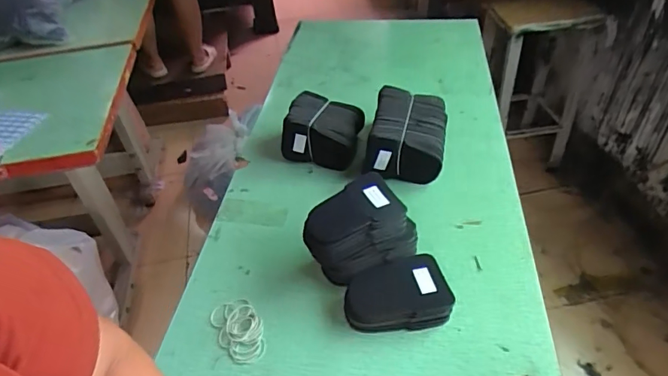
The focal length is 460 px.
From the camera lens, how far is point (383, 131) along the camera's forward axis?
800 millimetres

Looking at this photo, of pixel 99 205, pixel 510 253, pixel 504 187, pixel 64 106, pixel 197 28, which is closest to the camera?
pixel 510 253

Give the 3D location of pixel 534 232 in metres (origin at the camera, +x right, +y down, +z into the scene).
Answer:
(0.732, 0.161, 1.681)

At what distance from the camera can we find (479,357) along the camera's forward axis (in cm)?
59.6

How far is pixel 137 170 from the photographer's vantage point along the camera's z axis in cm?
178.2

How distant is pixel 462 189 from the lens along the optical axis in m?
0.825

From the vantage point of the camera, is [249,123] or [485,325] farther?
[249,123]

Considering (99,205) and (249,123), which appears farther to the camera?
(249,123)

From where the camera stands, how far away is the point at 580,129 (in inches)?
69.08

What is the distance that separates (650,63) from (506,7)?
49.3cm

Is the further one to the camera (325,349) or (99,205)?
(99,205)

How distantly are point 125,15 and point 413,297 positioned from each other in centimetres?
144.1

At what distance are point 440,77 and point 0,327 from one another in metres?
0.993

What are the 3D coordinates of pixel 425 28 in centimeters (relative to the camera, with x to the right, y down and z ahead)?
(24.9, -43.3, 124.9)

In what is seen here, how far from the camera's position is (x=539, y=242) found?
1.647 m

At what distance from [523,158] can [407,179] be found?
4.073 feet

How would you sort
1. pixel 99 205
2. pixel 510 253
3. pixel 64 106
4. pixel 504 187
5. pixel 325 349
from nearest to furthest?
1. pixel 325 349
2. pixel 510 253
3. pixel 504 187
4. pixel 64 106
5. pixel 99 205

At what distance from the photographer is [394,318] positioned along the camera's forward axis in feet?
2.011

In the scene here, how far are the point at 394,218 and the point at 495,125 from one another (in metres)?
0.458

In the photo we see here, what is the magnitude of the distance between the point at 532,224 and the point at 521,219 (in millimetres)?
1022

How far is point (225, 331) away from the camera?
639mm

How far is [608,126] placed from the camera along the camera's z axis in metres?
1.661

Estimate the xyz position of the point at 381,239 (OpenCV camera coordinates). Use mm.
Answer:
(65, 70, 629)
